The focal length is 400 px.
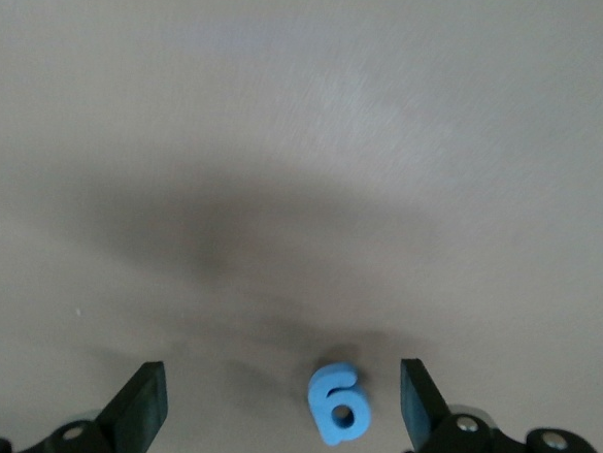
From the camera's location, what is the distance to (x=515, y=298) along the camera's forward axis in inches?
6.60

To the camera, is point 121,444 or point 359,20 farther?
point 359,20

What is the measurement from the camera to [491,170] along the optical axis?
0.159 metres

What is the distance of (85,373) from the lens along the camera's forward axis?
0.585ft

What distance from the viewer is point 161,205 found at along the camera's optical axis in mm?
165

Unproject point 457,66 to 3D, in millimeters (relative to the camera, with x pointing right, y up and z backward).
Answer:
(61, 62, -152)

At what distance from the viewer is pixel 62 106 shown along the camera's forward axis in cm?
15.9

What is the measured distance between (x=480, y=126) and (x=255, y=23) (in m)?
0.097

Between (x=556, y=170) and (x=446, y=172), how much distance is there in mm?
45

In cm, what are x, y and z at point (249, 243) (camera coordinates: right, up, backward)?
(-2.1, -0.7, -16.6)

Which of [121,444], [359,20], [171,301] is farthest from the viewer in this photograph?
[171,301]

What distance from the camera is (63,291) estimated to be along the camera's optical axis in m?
0.172

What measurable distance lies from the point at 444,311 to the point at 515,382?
4.8 centimetres

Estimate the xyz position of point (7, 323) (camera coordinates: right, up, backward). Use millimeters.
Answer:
(-128, -42, -175)

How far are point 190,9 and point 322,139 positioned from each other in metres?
0.070

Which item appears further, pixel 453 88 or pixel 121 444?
pixel 453 88

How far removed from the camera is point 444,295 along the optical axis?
0.168 m

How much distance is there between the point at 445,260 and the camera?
16.6 cm

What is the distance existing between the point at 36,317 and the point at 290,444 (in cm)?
12.5

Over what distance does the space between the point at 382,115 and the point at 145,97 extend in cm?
9.4

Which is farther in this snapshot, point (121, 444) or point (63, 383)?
point (63, 383)

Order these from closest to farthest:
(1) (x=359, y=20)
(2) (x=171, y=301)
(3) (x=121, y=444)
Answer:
(3) (x=121, y=444)
(1) (x=359, y=20)
(2) (x=171, y=301)

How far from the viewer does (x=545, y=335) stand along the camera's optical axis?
0.170 metres
